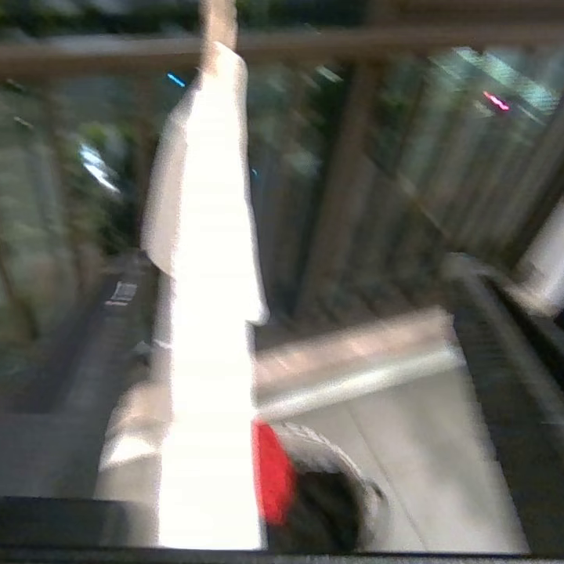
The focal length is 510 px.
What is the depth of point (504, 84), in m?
1.044
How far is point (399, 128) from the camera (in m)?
1.019
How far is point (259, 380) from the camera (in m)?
1.308
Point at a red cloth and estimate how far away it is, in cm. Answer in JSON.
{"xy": [272, 464], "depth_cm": 103.0}
